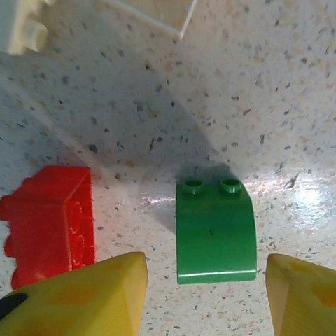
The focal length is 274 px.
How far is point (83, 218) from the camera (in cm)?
12.3
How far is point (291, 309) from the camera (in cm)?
6.7
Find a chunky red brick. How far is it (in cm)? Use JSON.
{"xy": [47, 224], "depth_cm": 9.3}
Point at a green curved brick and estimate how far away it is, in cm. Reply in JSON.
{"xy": [215, 231], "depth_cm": 10.8}
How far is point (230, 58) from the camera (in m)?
0.107
